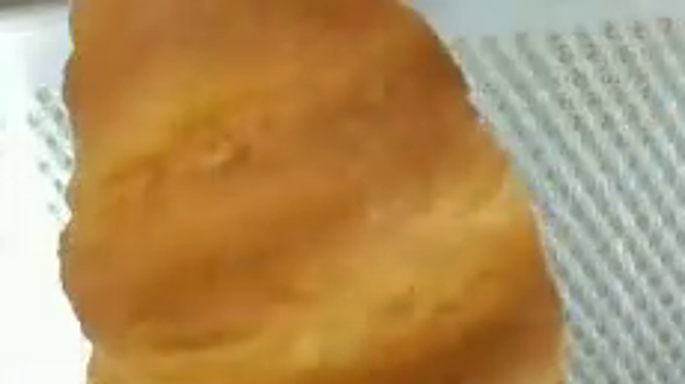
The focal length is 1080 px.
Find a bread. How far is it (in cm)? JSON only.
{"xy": [314, 296], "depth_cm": 9.3}
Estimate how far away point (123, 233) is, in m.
0.10
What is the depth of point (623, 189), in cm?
30.4
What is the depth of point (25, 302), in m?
0.31
